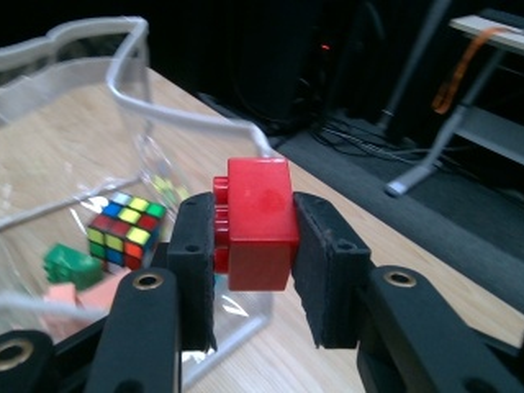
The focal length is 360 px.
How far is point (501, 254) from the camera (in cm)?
147.7
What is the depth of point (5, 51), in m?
0.236
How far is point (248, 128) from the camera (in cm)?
19.0
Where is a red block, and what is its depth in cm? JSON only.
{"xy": [256, 233], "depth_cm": 9.4}
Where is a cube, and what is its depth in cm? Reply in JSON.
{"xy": [123, 228], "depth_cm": 31.8}
